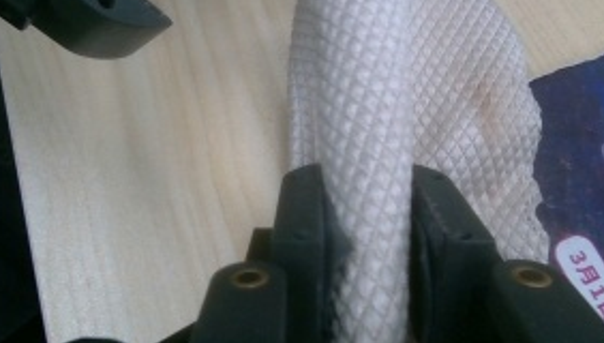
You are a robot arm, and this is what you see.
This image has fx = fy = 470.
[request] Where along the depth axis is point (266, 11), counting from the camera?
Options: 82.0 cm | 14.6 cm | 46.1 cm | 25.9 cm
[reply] 14.6 cm
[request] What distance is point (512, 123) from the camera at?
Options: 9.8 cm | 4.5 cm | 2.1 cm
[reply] 9.8 cm
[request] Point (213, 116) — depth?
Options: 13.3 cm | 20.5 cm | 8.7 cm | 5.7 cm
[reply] 13.3 cm
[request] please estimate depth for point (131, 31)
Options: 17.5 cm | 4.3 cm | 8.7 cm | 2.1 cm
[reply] 8.7 cm
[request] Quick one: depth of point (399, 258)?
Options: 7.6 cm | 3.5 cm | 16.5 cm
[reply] 7.6 cm
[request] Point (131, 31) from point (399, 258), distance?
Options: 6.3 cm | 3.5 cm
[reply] 6.3 cm
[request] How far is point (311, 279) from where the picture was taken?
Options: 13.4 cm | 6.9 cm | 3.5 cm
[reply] 6.9 cm
